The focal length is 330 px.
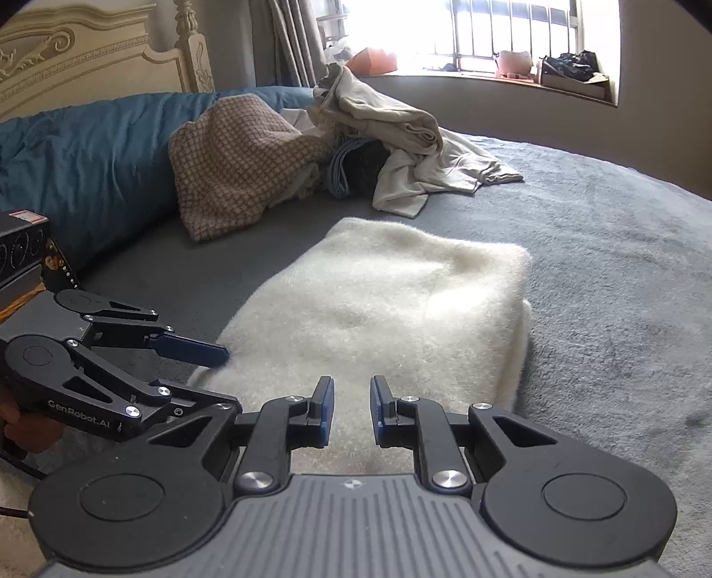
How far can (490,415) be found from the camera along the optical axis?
0.080m

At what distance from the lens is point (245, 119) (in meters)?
0.531

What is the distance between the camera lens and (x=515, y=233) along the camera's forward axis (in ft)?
1.301

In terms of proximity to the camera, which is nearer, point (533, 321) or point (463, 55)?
point (533, 321)

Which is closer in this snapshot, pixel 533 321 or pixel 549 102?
pixel 533 321

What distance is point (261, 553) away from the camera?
38mm

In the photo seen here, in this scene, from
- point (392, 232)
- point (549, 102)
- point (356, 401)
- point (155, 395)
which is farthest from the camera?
point (549, 102)

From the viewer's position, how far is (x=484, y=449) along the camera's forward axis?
7.0cm

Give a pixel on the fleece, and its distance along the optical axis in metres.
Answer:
(392,311), 0.234 metres

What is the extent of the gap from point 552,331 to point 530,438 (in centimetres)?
24.7

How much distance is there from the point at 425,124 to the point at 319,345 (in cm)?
50.9

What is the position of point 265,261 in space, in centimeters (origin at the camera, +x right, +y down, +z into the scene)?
(-11.3, -5.2, 41.1)

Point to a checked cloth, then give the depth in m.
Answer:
(232,165), 0.510 m

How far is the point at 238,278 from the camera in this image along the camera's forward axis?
1.279 feet

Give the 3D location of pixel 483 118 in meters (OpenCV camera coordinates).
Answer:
(0.591, -0.838, 1.244)

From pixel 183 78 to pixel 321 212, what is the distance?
43.49 inches

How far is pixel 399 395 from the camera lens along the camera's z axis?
18.1 cm

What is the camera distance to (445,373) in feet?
0.600

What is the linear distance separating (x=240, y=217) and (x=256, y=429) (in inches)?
18.39

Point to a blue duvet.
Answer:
(80,147)
